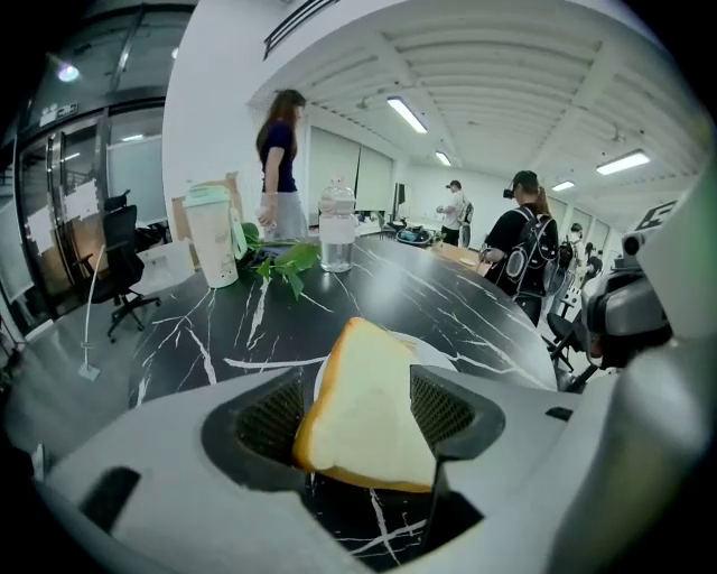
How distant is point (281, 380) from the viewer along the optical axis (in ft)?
0.28

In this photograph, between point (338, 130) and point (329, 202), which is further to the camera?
point (338, 130)

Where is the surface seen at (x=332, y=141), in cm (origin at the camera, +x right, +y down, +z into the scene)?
(-58.3, -313.9, 302.4)

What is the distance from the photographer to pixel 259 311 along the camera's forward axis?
9.58 inches

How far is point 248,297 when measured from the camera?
27.1 centimetres

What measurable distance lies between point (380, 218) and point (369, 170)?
4.640 ft

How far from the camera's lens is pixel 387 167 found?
14.745 feet

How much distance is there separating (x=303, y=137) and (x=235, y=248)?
3.56 meters

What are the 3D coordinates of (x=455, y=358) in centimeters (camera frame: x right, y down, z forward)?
(12.6, 9.6, 19.3)

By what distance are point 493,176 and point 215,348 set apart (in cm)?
616.2

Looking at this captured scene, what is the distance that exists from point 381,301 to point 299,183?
3448 millimetres

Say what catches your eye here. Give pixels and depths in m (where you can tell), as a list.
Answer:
- bread (365, 409)
- plate (434, 352): 0.188 m

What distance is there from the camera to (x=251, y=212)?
2.42m

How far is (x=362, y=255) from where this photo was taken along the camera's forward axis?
0.50 metres

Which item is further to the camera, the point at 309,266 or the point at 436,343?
the point at 309,266

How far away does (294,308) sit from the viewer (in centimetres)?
25.8

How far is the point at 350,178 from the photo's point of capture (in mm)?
3842

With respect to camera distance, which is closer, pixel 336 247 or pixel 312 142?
pixel 336 247
